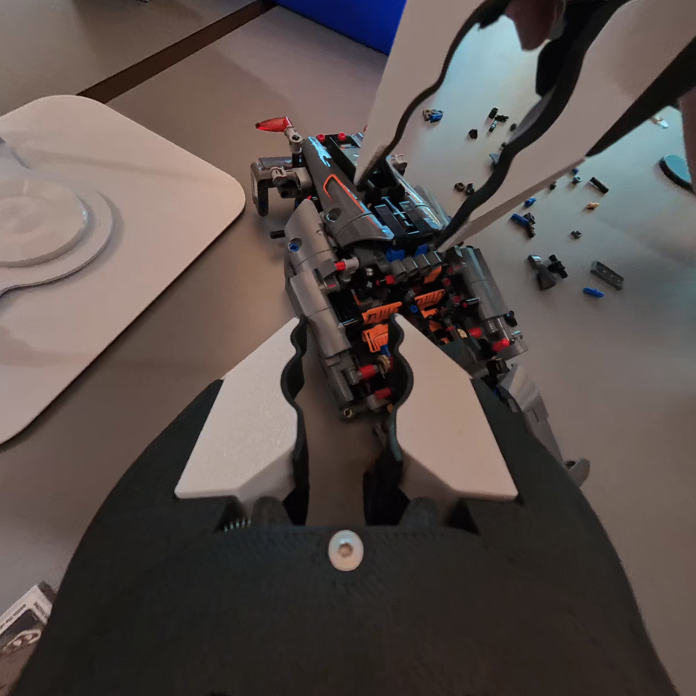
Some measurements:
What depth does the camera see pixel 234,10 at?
Somewhere near 31.7 centimeters.
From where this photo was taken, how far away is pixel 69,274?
Somewhere near 16.8 centimeters.
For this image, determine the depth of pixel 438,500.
Estimated at 6.4 centimeters.
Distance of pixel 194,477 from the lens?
I'd say 6.4 centimeters.
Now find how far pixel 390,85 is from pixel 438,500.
It comes to 14.2 centimeters.
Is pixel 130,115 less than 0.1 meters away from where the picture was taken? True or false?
False
